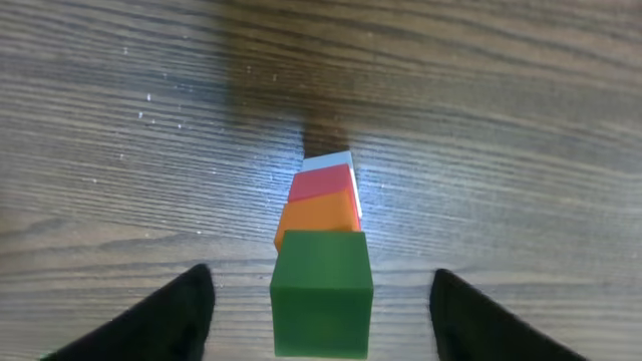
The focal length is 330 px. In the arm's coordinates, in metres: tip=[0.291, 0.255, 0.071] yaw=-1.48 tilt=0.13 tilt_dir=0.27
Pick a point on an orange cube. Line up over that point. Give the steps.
Orange cube: at (316, 217)
Spot straight below the gripper: (320, 284)
Error right in the picture ≈ -0.003 m
Error up in the picture ≈ 0.013 m
Picture right, in the arm's axes = (cos(yaw), sin(yaw)) = (cos(-1.48), sin(-1.48)) = (0.091, -0.996)
Picture up, in the arm's axes = (-sin(yaw), cos(yaw)) = (0.996, 0.091)
Move = error right * picture right + error up * picture up = -0.003 * (0.091, -0.996) + 0.013 * (0.996, 0.091) = (0.013, 0.004) m
New position = tip + move = (0.291, 0.255) + (0.013, 0.004) = (0.304, 0.259) m
Length of the move = sqrt(0.013^2 + 0.004^2) = 0.014 m
Already lined up (within 0.02 m)? 0.014 < 0.02, so yes
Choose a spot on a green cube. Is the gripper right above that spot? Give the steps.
Green cube: at (323, 291)
Spot straight below the gripper: (320, 284)
Error right in the picture ≈ 0.001 m
Error up in the picture ≈ 0.010 m, after correcting for the viewing angle (in raw pixels, the point is below the landing spot)
Picture right, in the arm's axes = (cos(yaw), sin(yaw)) = (cos(-1.48), sin(-1.48)) = (0.091, -0.996)
Picture up, in the arm's axes = (-sin(yaw), cos(yaw)) = (0.996, 0.091)
Move = error right * picture right + error up * picture up = 0.001 * (0.091, -0.996) + 0.010 * (0.996, 0.091) = (0.010, 0.000) m
New position = tip + move = (0.291, 0.255) + (0.010, 0.000) = (0.301, 0.255) m
Length of the move = sqrt(0.010^2 + 0.000^2) = 0.010 m
Lined up (within 0.02 m)? 0.010 < 0.02, so yes
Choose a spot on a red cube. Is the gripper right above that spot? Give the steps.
Red cube: at (323, 185)
Spot straight below the gripper: (320, 284)
Error right in the picture ≈ -0.001 m
Error up in the picture ≈ 0.016 m
Picture right, in the arm's axes = (cos(yaw), sin(yaw)) = (cos(-1.48), sin(-1.48)) = (0.091, -0.996)
Picture up, in the arm's axes = (-sin(yaw), cos(yaw)) = (0.996, 0.091)
Move = error right * picture right + error up * picture up = -0.001 * (0.091, -0.996) + 0.016 * (0.996, 0.091) = (0.016, 0.002) m
New position = tip + move = (0.291, 0.255) + (0.016, 0.002) = (0.307, 0.257) m
Length of the move = sqrt(0.016^2 + 0.002^2) = 0.016 m
Lined up (within 0.02 m)? 0.016 < 0.02, so yes
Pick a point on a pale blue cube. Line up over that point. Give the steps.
Pale blue cube: at (328, 159)
Spot straight below the gripper: (320, 284)
Error right in the picture ≈ 0.000 m
Error up in the picture ≈ 0.016 m
Picture right, in the arm's axes = (cos(yaw), sin(yaw)) = (cos(-1.48), sin(-1.48)) = (0.091, -0.996)
Picture up, in the arm's axes = (-sin(yaw), cos(yaw)) = (0.996, 0.091)
Move = error right * picture right + error up * picture up = 0.000 * (0.091, -0.996) + 0.016 * (0.996, 0.091) = (0.016, 0.001) m
New position = tip + move = (0.291, 0.255) + (0.016, 0.001) = (0.307, 0.256) m
Length of the move = sqrt(0.016^2 + 0.001^2) = 0.016 m
Already lined up (within 0.02 m)? 0.016 < 0.02, so yes
